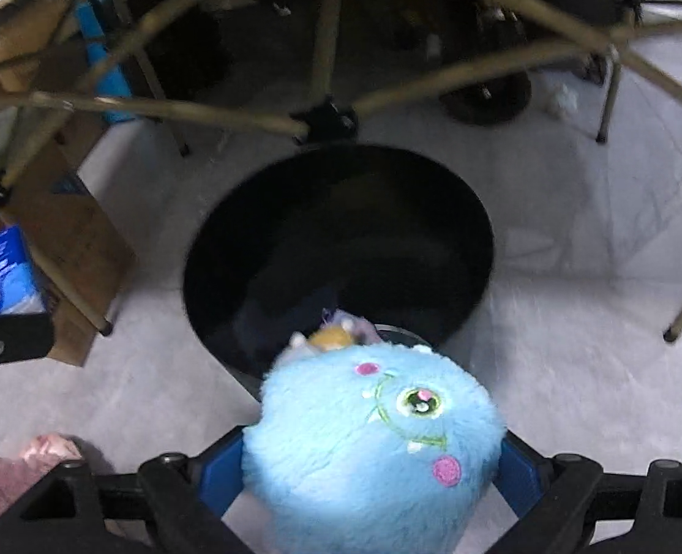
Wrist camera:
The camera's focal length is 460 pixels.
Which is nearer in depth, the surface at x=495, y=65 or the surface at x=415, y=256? The surface at x=495, y=65
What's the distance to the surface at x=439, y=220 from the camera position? 0.376 metres
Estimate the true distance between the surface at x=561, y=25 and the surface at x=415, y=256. 0.263 metres
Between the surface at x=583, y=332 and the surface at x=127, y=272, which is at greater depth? The surface at x=127, y=272
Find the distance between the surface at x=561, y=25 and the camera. 0.227 metres
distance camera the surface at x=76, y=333 0.609 metres
